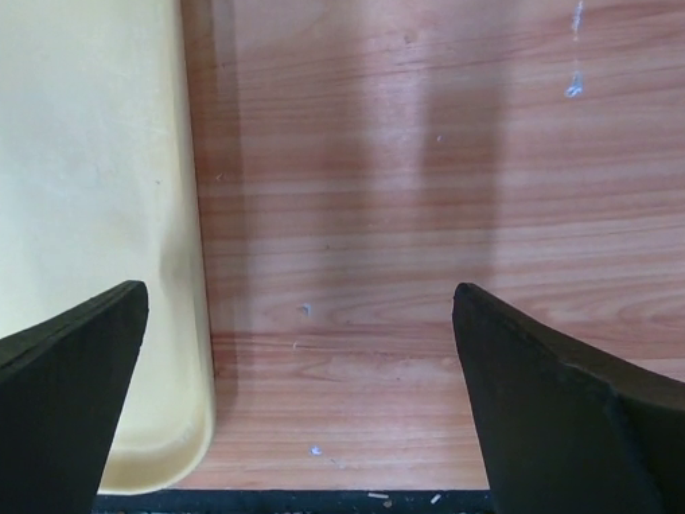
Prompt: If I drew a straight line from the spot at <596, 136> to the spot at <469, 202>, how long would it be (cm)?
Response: 4.0

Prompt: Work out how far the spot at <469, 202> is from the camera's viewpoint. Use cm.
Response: 15.6

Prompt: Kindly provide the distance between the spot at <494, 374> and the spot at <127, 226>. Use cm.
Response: 11.1

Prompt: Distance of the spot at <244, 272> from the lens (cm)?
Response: 16.4

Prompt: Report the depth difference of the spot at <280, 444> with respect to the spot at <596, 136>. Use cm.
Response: 4.2

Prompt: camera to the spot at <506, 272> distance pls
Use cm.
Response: 16.5

